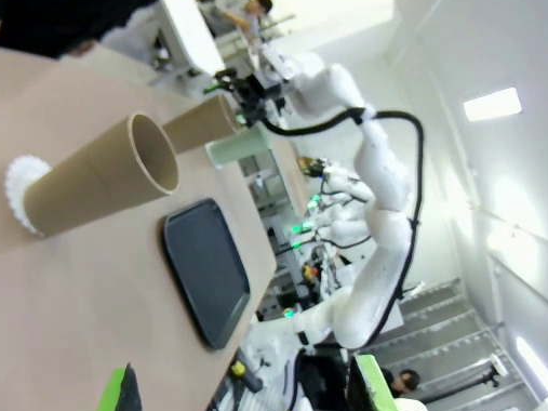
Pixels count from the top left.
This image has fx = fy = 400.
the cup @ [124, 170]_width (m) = 0.071
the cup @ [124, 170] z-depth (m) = 0.338
